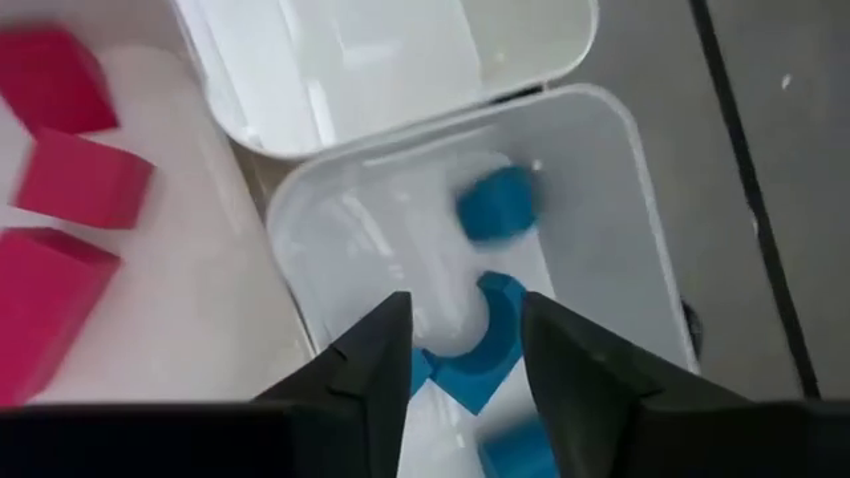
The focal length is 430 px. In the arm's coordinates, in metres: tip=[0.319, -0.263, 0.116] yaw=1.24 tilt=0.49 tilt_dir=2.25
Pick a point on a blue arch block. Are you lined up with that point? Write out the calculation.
Blue arch block: at (468, 361)
Where the gripper would land: (384, 286)
Gap right in the image ≈ 0.041 m
Gap up in the image ≈ -0.038 m
Image right, in the arm's axes = (cos(yaw), sin(yaw)) = (cos(1.24), sin(1.24)) = (0.325, 0.946)
Image up, in the arm's axes = (-sin(yaw), cos(yaw)) = (-0.946, 0.325)
Move = gap right * image right + gap up * image up = 0.041 * (0.325, 0.946) + (-0.038) * (-0.946, 0.325) = (0.049, 0.026) m
New position = tip + move = (0.319, -0.263) + (0.049, 0.026) = (0.368, -0.237) m
Length of the move = sqrt(0.049^2 + 0.026^2) = 0.055 m
Lined up (within 0.02 m)? 0.055 >= 0.02, so no
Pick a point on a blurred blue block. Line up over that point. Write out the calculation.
Blurred blue block: at (498, 206)
Where the gripper would land: (384, 286)
Gap right in the image ≈ 0.055 m
Gap up in the image ≈ 0.040 m
Image right, in the arm's axes = (cos(yaw), sin(yaw)) = (cos(1.24), sin(1.24)) = (0.325, 0.946)
Image up, in the arm's axes = (-sin(yaw), cos(yaw)) = (-0.946, 0.325)
Move = gap right * image right + gap up * image up = 0.055 * (0.325, 0.946) + 0.040 * (-0.946, 0.325) = (-0.020, 0.065) m
New position = tip + move = (0.319, -0.263) + (-0.020, 0.065) = (0.299, -0.198) m
Length of the move = sqrt((-0.020)^2 + 0.065^2) = 0.068 m
Lined up to begin with (within 0.02 m)? 0.068 >= 0.02, so no
